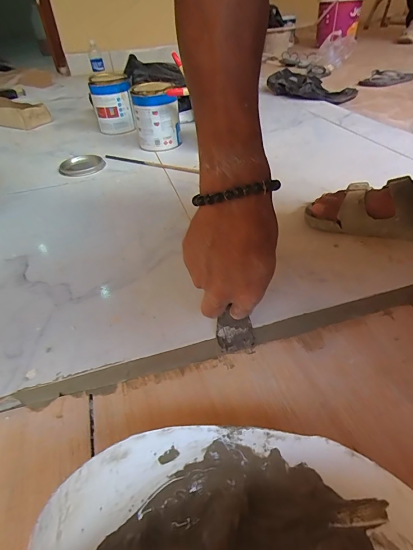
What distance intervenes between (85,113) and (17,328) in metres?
0.98

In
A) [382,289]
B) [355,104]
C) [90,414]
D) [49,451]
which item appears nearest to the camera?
[49,451]

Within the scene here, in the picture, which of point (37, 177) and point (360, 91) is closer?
point (37, 177)

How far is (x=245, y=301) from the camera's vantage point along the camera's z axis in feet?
0.89

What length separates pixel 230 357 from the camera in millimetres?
372

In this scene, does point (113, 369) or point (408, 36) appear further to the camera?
point (408, 36)

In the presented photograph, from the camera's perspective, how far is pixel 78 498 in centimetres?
17.8

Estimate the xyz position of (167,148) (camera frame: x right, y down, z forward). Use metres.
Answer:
(-0.096, -0.313, 0.811)

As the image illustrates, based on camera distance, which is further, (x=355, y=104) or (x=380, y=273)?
(x=355, y=104)

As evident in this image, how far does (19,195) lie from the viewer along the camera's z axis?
0.68 m

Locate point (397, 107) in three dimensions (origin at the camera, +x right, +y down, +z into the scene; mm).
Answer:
(623, -546, 1073)

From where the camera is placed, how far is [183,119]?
0.96 m

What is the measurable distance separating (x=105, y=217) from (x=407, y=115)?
1.00m

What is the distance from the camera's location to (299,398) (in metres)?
0.33

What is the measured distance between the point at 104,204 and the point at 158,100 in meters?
0.30

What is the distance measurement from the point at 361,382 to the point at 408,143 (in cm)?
64.2

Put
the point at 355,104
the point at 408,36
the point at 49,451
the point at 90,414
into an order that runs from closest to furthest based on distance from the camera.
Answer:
1. the point at 49,451
2. the point at 90,414
3. the point at 355,104
4. the point at 408,36

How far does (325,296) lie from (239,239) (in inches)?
7.81

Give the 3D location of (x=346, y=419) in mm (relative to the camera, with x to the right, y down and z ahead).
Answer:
(133, 137, 311)

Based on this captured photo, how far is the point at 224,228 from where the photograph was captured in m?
0.25

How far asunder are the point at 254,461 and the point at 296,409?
9.9 cm

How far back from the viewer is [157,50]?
1745 mm

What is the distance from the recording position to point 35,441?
1.002 ft
